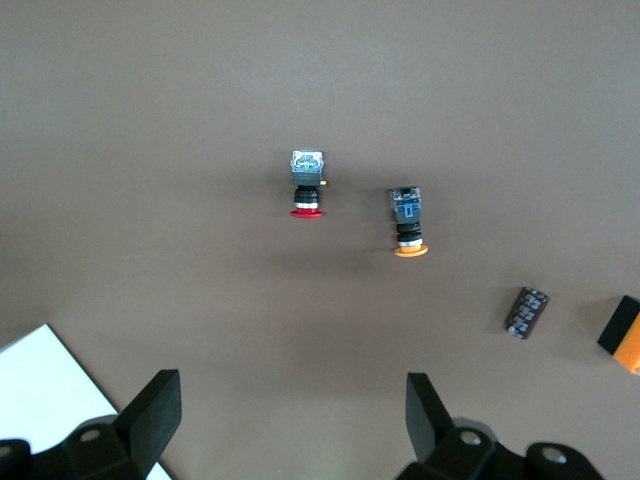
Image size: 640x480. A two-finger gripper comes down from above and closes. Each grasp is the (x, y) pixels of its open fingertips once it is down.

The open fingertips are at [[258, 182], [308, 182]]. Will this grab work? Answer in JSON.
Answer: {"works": false, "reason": "finger_hits_object"}

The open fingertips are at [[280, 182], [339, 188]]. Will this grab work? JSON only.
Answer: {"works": true}

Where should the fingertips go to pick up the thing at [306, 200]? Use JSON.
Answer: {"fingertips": [[285, 181], [334, 184]]}

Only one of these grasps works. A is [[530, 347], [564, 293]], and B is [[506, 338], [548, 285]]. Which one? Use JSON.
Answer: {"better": "B", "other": "misses"}

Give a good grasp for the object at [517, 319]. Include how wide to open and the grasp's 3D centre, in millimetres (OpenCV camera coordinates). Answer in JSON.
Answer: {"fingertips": [[502, 304], [542, 317]], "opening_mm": 58, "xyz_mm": [261, 91, 502]}

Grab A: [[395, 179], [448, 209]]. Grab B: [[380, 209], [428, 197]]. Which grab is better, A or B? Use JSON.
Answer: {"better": "B", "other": "slips"}

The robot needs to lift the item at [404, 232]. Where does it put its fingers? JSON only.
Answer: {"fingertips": [[385, 221], [425, 214]]}

